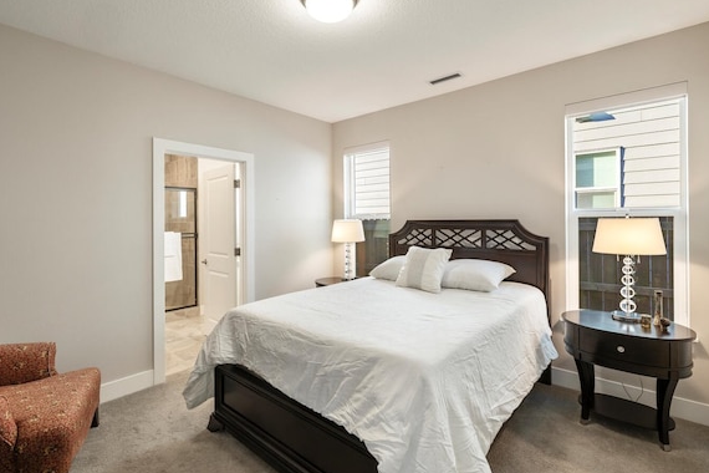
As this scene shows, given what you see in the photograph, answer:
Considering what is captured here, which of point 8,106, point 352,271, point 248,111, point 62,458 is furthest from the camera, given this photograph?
point 352,271

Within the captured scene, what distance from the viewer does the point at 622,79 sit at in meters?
2.68

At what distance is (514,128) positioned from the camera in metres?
3.20

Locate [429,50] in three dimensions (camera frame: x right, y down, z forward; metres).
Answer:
(0.58, -1.43, 2.69)

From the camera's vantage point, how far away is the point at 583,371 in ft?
8.08

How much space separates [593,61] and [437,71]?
120 cm

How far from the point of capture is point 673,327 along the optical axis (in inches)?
90.1

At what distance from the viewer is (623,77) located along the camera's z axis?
268 centimetres

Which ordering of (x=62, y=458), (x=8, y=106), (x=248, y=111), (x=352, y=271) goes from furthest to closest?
(x=352, y=271) > (x=248, y=111) > (x=8, y=106) > (x=62, y=458)

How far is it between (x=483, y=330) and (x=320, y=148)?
3336 mm

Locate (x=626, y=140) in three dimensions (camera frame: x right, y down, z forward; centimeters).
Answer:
(209, -74, 274)

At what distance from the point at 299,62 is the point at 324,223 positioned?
2165 millimetres

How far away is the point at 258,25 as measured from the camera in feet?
7.55

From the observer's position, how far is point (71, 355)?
2572mm

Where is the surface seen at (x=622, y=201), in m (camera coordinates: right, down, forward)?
(2.06, -0.28, 2.76)

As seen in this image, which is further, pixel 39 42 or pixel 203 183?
pixel 203 183

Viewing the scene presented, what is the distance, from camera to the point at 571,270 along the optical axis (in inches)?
116

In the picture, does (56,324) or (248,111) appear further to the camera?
(248,111)

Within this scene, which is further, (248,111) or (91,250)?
(248,111)

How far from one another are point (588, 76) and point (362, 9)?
1.94 m

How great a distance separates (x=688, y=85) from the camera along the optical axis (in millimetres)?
2444

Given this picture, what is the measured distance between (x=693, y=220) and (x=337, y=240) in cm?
298

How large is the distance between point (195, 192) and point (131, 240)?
2.96m
